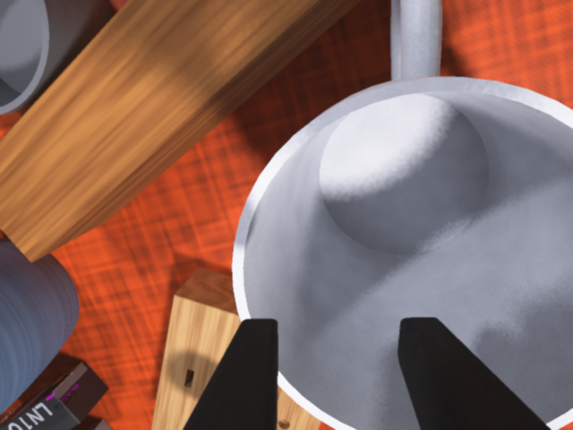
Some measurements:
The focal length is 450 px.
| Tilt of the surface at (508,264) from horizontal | 87 deg |
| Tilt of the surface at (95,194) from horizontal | 1 deg |
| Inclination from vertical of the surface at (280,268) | 1 deg |
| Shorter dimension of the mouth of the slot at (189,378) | 0.4 centimetres |
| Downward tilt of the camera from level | 70 deg |
